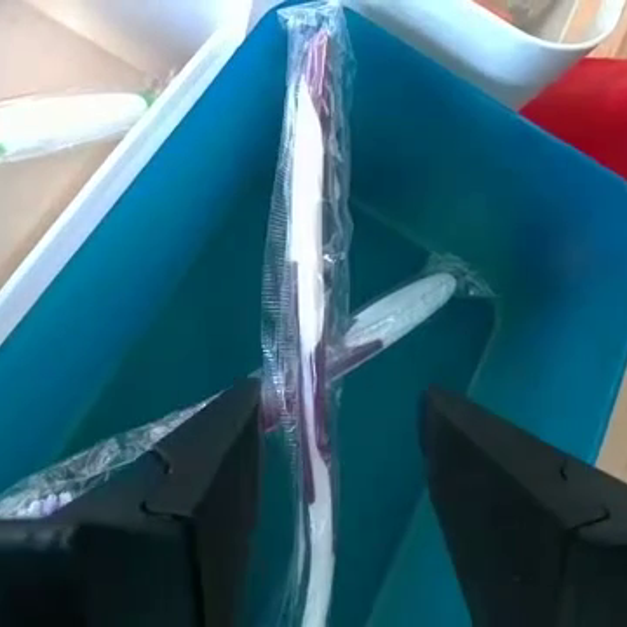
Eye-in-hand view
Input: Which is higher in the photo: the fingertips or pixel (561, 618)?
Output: the fingertips
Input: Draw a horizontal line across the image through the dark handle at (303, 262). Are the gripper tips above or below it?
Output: below
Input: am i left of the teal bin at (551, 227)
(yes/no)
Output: yes
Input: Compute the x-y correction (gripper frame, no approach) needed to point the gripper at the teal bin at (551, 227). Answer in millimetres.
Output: right: 70 mm / up: 22 mm
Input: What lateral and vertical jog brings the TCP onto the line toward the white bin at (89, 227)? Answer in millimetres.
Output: left: 54 mm / up: 32 mm
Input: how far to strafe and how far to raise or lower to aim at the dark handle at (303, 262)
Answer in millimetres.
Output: left: 8 mm / up: 21 mm
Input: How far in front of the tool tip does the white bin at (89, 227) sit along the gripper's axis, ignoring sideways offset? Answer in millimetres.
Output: ~24 mm
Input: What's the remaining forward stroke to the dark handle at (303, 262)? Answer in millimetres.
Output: ~39 mm
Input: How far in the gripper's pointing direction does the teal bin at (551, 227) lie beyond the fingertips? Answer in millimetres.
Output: ~79 mm
